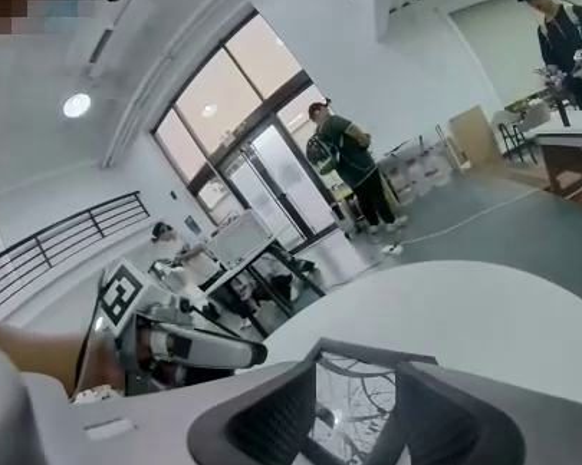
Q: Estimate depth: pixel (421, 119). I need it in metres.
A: roughly 2.64 m
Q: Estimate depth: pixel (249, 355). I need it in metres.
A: roughly 0.20 m
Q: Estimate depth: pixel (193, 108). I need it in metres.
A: roughly 4.21 m
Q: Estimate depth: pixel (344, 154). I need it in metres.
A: roughly 2.06 m
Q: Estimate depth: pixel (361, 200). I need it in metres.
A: roughly 2.32 m
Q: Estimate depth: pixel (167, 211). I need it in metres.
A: roughly 4.92 m
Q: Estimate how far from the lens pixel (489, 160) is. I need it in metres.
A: roughly 2.33 m
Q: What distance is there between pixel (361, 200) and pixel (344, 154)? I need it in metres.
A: roughly 0.56 m
